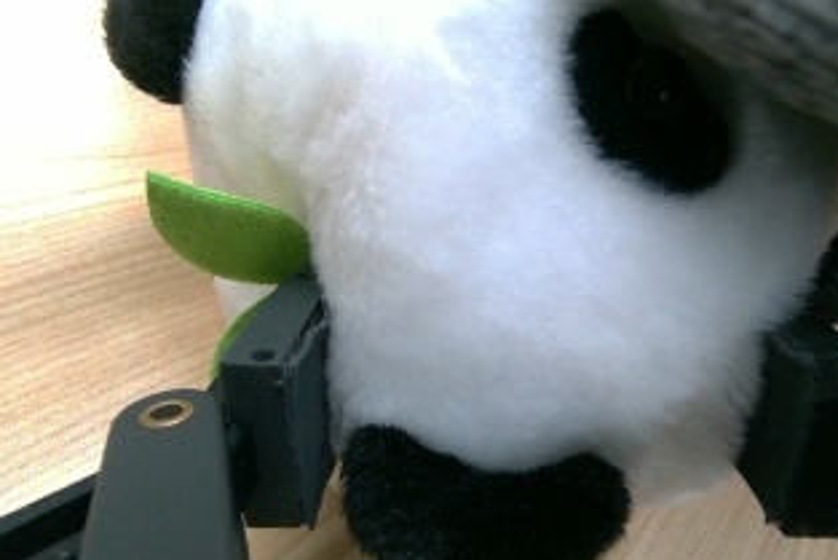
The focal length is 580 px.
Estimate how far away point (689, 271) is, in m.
0.081
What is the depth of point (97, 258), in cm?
13.3
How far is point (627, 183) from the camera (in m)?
0.077
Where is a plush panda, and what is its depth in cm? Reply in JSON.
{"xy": [571, 207], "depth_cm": 7.6}
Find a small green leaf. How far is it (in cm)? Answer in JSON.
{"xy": [236, 237], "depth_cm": 8.7}
